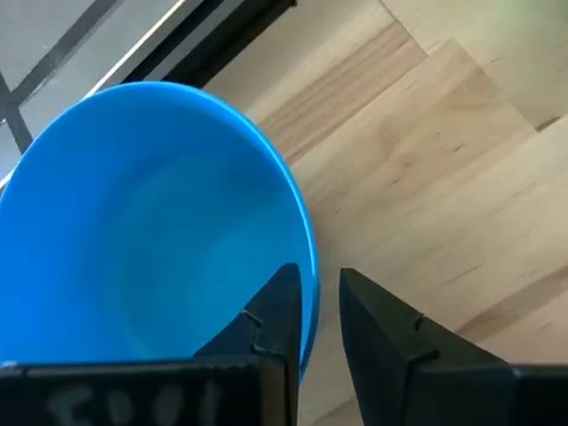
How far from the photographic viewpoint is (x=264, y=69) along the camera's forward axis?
0.152 meters

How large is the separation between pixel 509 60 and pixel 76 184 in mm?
157

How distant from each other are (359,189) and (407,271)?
0.033 m

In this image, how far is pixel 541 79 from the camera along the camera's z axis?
4.72 inches

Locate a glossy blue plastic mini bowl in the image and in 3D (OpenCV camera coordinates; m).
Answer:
(144, 225), at (-0.058, 0.005, 0.159)

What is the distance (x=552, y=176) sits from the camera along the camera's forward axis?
0.384ft

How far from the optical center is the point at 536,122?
120mm

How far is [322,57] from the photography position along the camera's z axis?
0.145 m

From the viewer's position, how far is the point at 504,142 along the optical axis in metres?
0.122

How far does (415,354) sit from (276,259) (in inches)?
3.41

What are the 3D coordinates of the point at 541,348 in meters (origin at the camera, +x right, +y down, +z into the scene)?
(0.079, 0.042, 0.115)

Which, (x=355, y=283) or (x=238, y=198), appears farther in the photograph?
(x=238, y=198)

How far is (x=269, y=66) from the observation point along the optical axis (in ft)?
0.498

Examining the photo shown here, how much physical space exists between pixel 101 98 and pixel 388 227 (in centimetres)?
10.2

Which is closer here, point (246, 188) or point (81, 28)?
point (246, 188)

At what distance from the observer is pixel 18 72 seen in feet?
4.202

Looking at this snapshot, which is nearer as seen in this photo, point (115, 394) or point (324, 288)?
point (115, 394)

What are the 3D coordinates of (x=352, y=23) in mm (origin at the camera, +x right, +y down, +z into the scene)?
(25, -70, 142)
